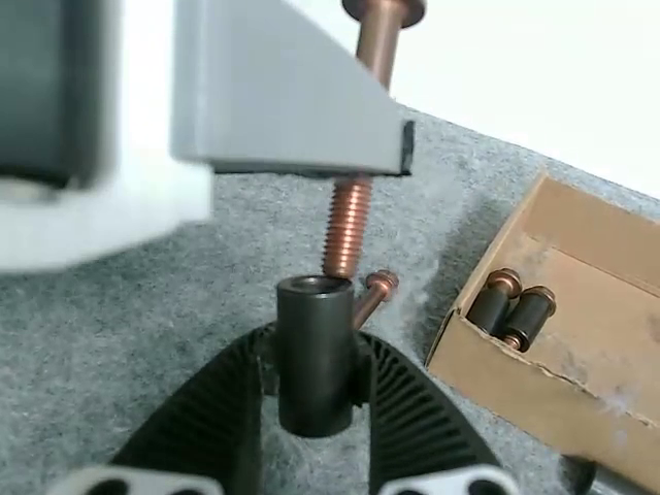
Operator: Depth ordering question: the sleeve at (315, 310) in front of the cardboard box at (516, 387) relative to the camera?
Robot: yes
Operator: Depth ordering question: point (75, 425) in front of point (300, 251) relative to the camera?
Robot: yes
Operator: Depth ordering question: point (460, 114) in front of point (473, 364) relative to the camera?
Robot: no
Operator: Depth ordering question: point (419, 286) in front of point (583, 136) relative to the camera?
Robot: yes
